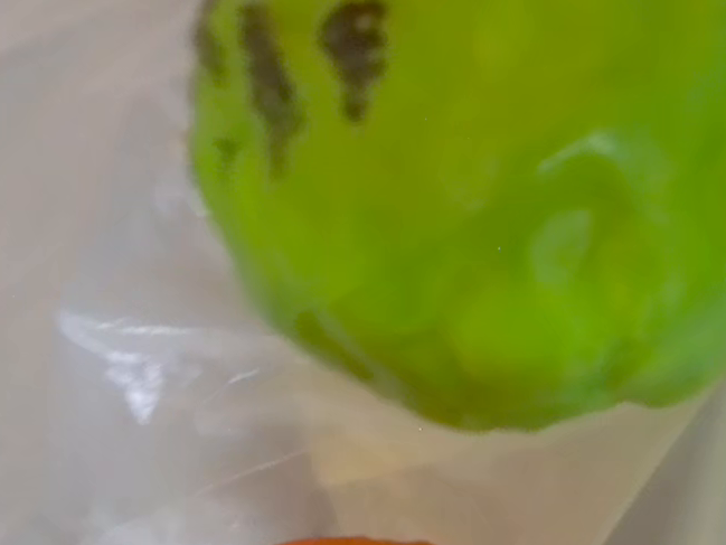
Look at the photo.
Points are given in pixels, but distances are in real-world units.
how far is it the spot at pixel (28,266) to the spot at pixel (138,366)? Close to 3.5 centimetres.
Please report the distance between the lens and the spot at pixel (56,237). 16.8 centimetres.
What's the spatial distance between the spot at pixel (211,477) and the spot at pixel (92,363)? About 3.7 centimetres.
